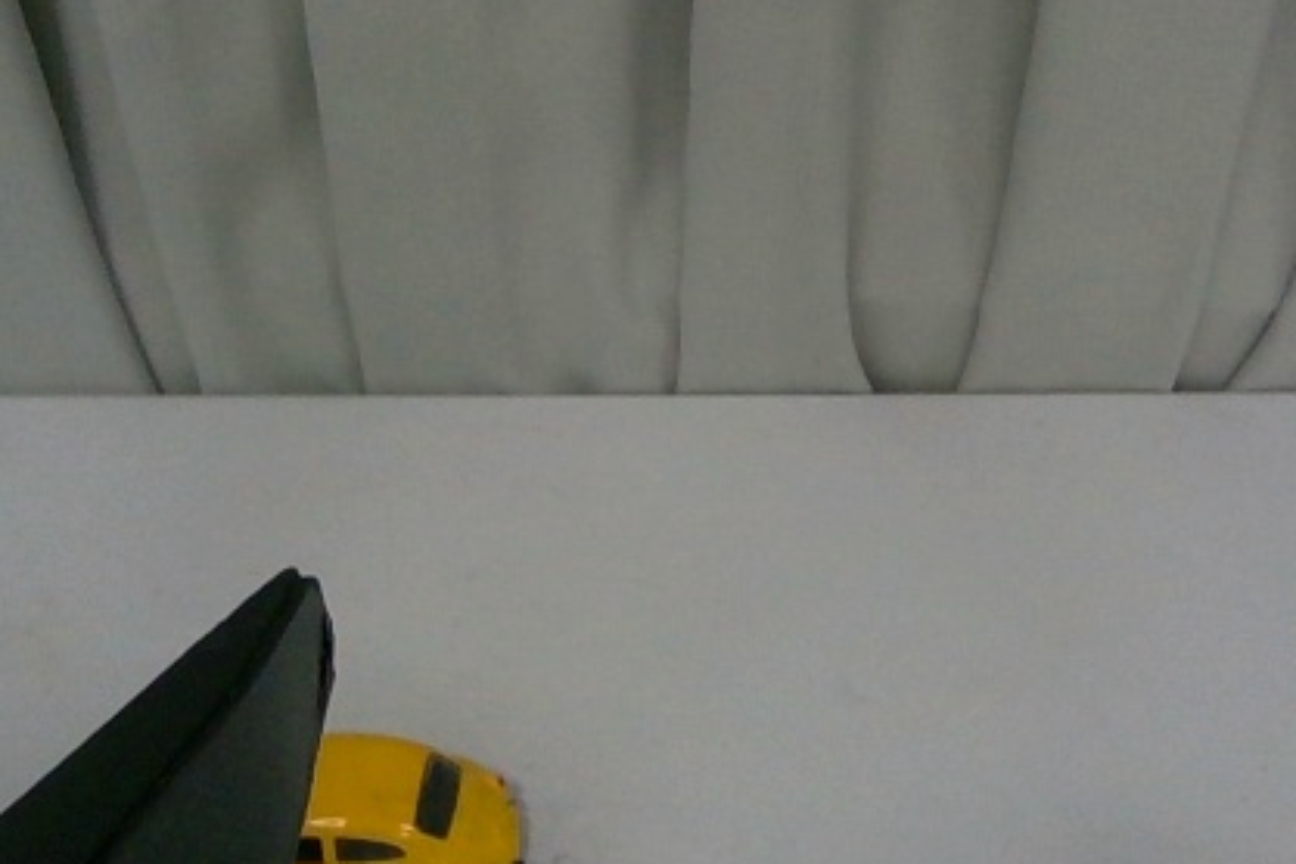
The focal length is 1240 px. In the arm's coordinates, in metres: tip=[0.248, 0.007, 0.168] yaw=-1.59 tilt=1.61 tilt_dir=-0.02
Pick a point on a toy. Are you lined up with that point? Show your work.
Toy: pixel (408, 828)
Going straight down, the gripper lands: below the picture
Error right in the picture ≈ -0.083 m
Error up in the picture ≈ 0.147 m
Picture right, in the arm's axes = (cos(yaw), sin(yaw)) = (cos(-1.59), sin(-1.59)) = (-0.019, -1.000)
Picture up, in the arm's axes = (-sin(yaw), cos(yaw)) = (1.000, -0.019)
Move = error right · picture right + error up · picture up = -0.083 · (-0.019, -1.000) + 0.147 · (1.000, -0.019) = (0.149, 0.080) m
Target = tip + move = (0.248, 0.007) + (0.149, 0.080) = (0.397, 0.087) m
Length of the move = √(0.149² + 0.080²) = 0.169 m
Lined up (within 0.02 m)? 0.169 ≥ 0.02, so no
